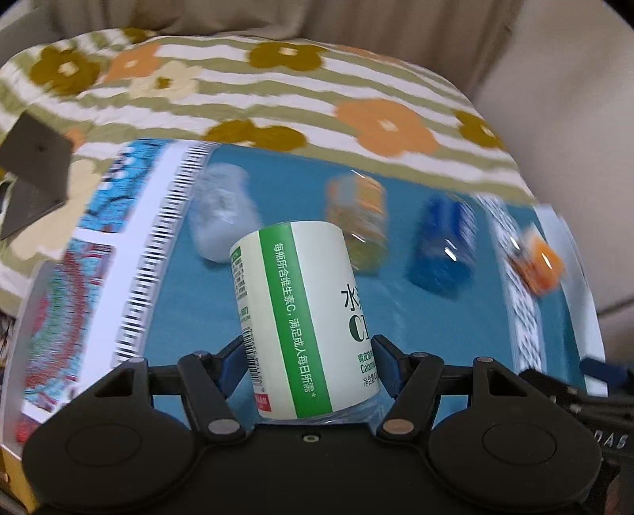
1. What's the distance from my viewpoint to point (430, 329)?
27.9 cm.
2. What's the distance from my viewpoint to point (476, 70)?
95.6 cm.
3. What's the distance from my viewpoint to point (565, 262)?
33.8 cm.
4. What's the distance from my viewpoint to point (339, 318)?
11.8 cm.
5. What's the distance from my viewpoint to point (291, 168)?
33.7 cm.
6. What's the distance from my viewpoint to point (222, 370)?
10.9 cm.
